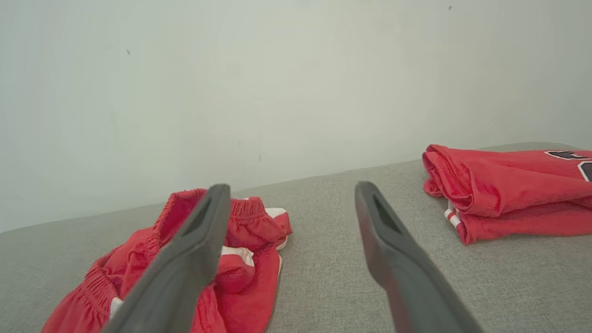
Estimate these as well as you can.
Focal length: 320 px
Measured from the camera, the surface at (266, 227) is 28 cm away.
Of the surface at (325, 278) and the surface at (269, 77), the more remote from the camera is the surface at (269, 77).
Straight-line distance, the surface at (195, 100) to the surface at (492, 261): 55 cm.
Relative to the camera, the surface at (403, 110) sits at a depth of 59 cm.
From the lens, the surface at (195, 100) is about 61 cm away.
From where the picture was taken, the surface at (492, 261) is about 25 cm away.
